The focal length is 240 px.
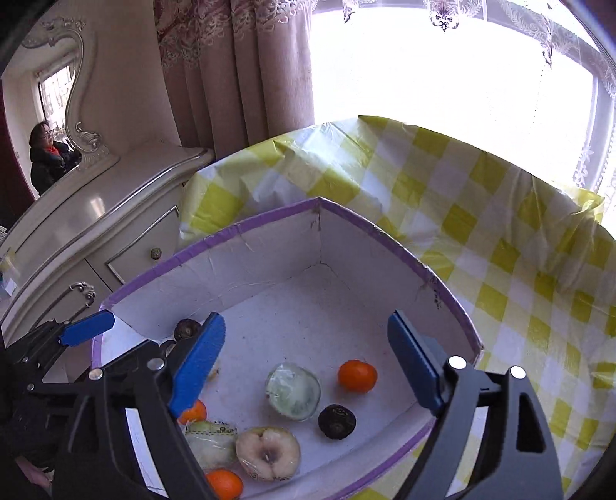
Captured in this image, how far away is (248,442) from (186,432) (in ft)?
0.203

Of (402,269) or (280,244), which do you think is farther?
(280,244)

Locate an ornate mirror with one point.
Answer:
[50,103]

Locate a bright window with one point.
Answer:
(442,65)

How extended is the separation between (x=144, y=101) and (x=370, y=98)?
0.750 metres

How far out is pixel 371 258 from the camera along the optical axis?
257 mm

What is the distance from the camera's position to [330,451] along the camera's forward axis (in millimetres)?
184

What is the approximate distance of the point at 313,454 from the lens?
18.4 centimetres

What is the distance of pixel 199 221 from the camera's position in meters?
0.252

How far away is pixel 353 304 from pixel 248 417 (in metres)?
0.196

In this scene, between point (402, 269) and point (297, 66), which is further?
point (297, 66)

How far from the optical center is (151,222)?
440 millimetres

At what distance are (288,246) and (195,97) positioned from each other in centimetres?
52.7

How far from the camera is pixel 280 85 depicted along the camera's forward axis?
32.2cm

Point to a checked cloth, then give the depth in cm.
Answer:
(481, 215), 33.9 cm

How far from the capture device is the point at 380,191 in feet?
1.179

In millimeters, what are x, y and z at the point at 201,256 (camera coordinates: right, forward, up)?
(-121, 253, -4)

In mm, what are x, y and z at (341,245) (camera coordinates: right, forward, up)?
(42, 295, 10)

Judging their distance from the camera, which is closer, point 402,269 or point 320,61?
point 402,269

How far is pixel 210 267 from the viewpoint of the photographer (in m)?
0.267
